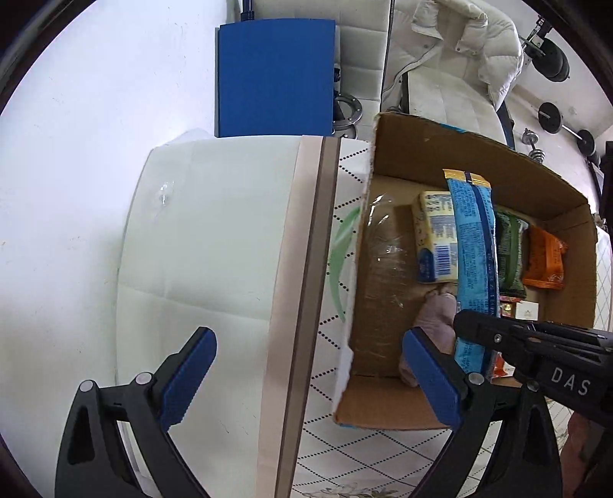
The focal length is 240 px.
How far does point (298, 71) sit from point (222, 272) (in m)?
0.506

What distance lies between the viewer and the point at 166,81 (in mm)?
284

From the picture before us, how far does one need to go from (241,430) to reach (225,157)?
0.378 meters

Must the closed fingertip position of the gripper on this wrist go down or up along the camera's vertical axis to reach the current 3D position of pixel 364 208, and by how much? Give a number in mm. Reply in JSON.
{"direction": "up", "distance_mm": 71}

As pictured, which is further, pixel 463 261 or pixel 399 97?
pixel 399 97

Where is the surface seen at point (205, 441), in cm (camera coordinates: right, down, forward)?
(-15.2, 26.7, 24.4)

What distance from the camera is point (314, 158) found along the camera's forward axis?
0.282m

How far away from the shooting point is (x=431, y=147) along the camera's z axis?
186 mm

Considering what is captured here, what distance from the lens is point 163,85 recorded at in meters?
0.282

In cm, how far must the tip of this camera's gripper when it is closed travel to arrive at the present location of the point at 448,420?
9.1

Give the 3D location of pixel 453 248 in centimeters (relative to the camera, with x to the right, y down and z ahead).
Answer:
(14.2, -1.2, 19.7)

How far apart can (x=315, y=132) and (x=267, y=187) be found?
350 millimetres

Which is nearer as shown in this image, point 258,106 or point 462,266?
point 462,266

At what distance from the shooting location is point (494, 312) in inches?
4.52

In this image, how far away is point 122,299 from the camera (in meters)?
0.285

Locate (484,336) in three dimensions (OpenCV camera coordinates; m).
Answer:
(0.102, 0.044, 0.102)

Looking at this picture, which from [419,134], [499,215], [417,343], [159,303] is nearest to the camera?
[417,343]

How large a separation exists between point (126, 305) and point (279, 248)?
0.268 metres

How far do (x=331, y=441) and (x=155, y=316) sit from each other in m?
0.292

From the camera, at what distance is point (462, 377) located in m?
0.066

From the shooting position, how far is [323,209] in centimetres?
27.2

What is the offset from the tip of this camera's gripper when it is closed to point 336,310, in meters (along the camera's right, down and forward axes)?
(0.032, 0.021, 0.125)

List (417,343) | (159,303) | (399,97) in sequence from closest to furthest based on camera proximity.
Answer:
(417,343)
(159,303)
(399,97)

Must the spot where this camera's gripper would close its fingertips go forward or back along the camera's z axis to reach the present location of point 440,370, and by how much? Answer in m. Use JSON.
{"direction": "back", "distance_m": 0.058}

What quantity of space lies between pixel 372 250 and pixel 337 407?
16.5 centimetres

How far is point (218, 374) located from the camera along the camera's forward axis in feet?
0.843

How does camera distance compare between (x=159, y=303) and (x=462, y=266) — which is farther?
(x=159, y=303)
